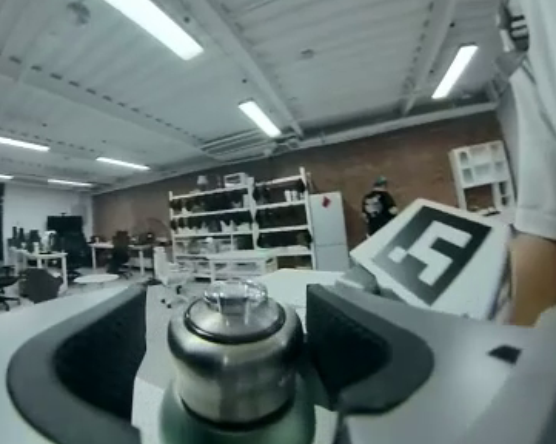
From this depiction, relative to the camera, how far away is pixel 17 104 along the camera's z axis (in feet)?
4.970

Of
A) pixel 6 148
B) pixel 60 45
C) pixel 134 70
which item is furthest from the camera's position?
pixel 6 148

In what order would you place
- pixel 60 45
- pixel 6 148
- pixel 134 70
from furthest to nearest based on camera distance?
pixel 6 148 > pixel 134 70 > pixel 60 45

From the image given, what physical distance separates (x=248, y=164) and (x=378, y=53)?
3048mm

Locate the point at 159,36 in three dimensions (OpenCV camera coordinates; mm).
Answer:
(-762, -1256, 1118)

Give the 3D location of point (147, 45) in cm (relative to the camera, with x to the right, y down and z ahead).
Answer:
(-116.6, -163.3, 153.1)

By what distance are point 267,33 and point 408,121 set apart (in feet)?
10.394

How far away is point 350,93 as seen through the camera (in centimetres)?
319.8

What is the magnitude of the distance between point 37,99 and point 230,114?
9.235 ft

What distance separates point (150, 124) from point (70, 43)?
179.5 cm

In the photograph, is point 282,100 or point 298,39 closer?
point 298,39

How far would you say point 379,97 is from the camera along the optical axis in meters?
3.476

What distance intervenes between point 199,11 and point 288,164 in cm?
332.3

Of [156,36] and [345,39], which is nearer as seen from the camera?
[156,36]

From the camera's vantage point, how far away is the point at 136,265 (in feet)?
15.336

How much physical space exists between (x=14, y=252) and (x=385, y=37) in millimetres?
7377

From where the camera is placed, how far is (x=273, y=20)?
1618 millimetres

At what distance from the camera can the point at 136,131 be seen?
3184 mm

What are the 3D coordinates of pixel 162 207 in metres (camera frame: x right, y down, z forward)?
(-2.441, -0.255, 4.552)

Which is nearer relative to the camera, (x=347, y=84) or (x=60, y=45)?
(x=60, y=45)

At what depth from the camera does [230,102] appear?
2996mm

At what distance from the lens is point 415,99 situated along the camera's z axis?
11.373 ft

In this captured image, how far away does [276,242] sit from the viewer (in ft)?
13.968
